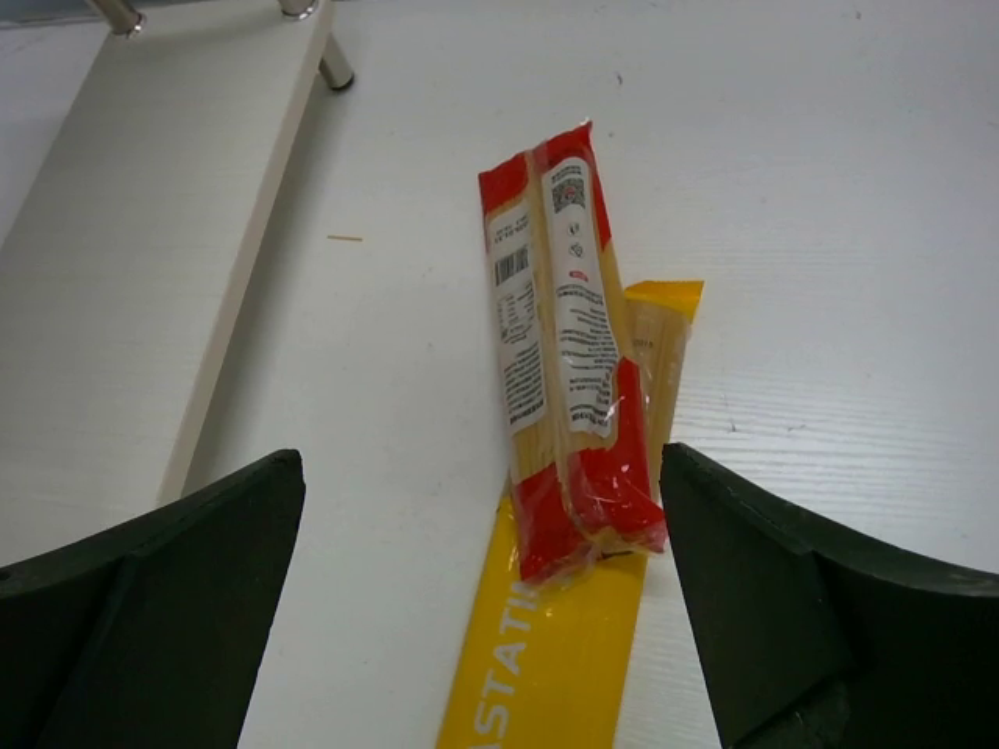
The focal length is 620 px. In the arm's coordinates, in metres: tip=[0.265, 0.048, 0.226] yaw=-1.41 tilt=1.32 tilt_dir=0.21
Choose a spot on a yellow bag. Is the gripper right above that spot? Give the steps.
Yellow bag: pixel (578, 657)
Spot straight below the gripper: (563, 565)
Offset right in the image ≈ 0.002 m
Offset up in the image ≈ -0.042 m
Image right, in the arm's axes = (cos(yaw), sin(yaw)) = (cos(-1.41), sin(-1.41)) = (0.160, -0.987)
Image up, in the arm's axes = (-sin(yaw), cos(yaw)) = (0.987, 0.160)
Move = offset right * image right + offset up * image up = 0.002 * (0.160, -0.987) + (-0.042) * (0.987, 0.160) = (-0.041, -0.009) m
Goal = tip + move = (0.265, 0.048) + (-0.041, -0.009) = (0.224, 0.039) m
Distance to move = sqrt((-0.041)^2 + (-0.009)^2) = 0.042 m
Lined up (within 0.02 m)? 0.042 >= 0.02, so no
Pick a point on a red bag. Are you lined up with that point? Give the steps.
Red bag: pixel (561, 344)
Spot straight below the gripper: (563, 565)
Offset right in the image ≈ 0.007 m
Offset up in the image ≈ 0.107 m
Image right, in the arm's axes = (cos(yaw), sin(yaw)) = (cos(-1.41), sin(-1.41)) = (0.160, -0.987)
Image up, in the arm's axes = (-sin(yaw), cos(yaw)) = (0.987, 0.160)
Move = offset right * image right + offset up * image up = 0.007 * (0.160, -0.987) + 0.107 * (0.987, 0.160) = (0.107, 0.010) m
Goal = tip + move = (0.265, 0.048) + (0.107, 0.010) = (0.372, 0.058) m
Distance to move = sqrt(0.107^2 + 0.010^2) = 0.107 m
Lined up (within 0.02 m)? 0.107 >= 0.02, so no
